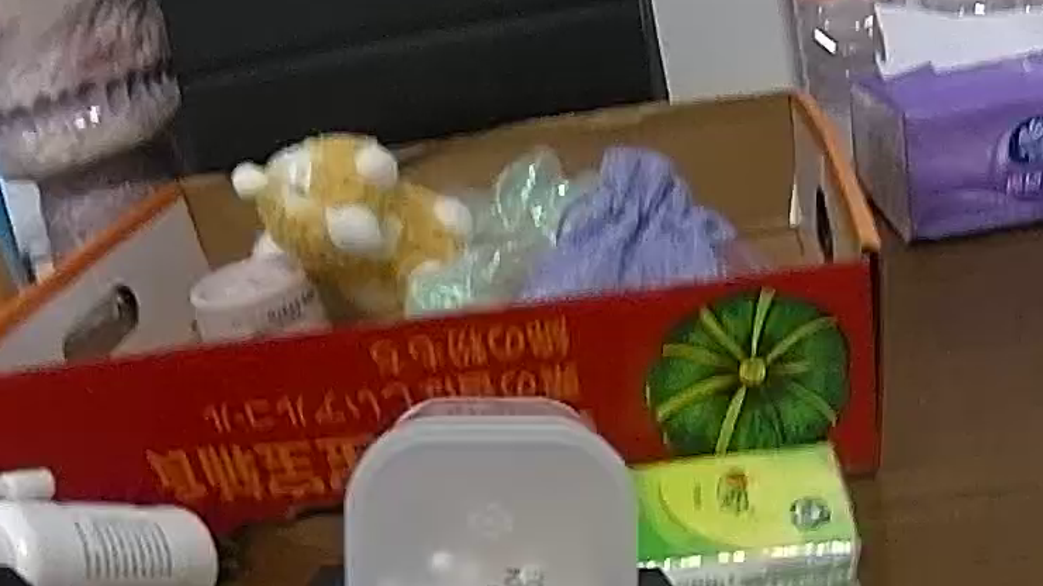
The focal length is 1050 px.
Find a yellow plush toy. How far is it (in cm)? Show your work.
Position in the image: (337, 209)
Edges: (304, 268), (389, 151)
Size in the image = √((389 − 304)² + (268 − 151)²) = 145 px
Actual size ≈ 5.7 cm
Distance = focal length × actual size / size in the image = 1050 × 5.7 / 145 = 41.3 cm
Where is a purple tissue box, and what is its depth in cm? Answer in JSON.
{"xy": [1033, 138], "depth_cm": 42.9}
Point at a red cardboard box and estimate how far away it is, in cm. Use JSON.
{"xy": [251, 431], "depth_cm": 32.9}
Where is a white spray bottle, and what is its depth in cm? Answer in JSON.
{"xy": [103, 564], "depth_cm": 21.4}
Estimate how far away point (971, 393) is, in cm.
33.1
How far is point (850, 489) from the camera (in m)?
0.299
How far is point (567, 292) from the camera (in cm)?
39.6
